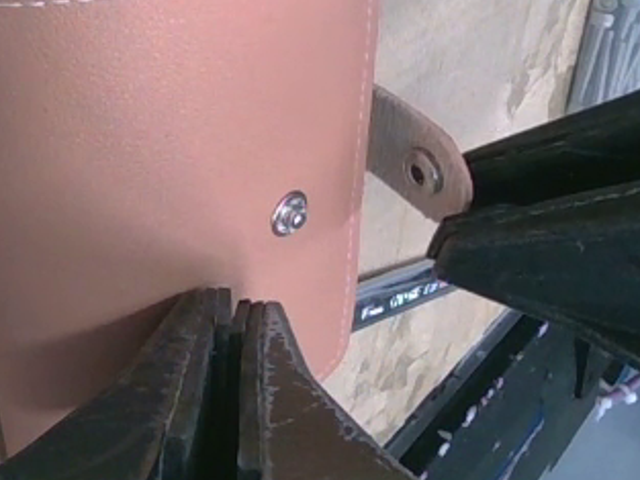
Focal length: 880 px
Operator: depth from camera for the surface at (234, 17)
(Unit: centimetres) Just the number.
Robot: 12.5
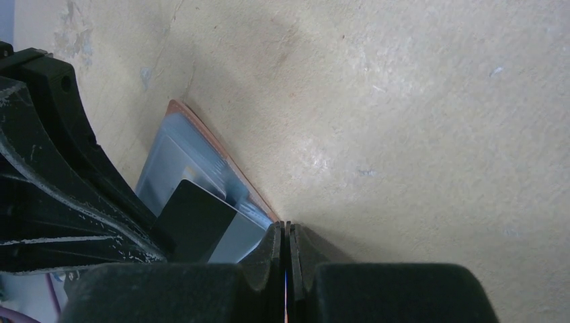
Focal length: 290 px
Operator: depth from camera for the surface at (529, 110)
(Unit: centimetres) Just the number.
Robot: 9.3
